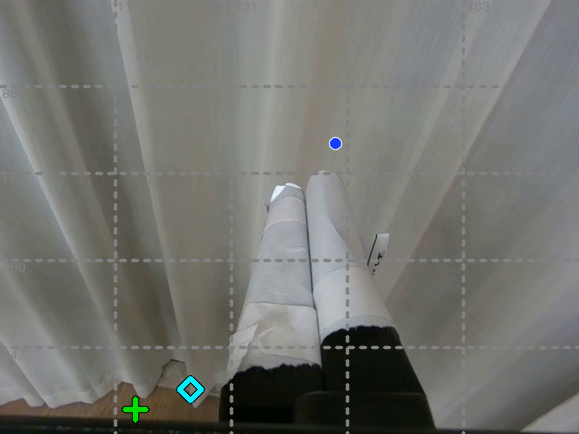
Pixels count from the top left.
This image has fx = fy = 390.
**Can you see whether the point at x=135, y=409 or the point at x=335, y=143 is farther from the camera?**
The point at x=135, y=409 is the farther one.

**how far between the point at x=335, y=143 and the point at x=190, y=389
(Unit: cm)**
Estimated: 74.5 cm.

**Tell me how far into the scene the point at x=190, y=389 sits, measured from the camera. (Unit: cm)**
Estimated at 91.3 cm.

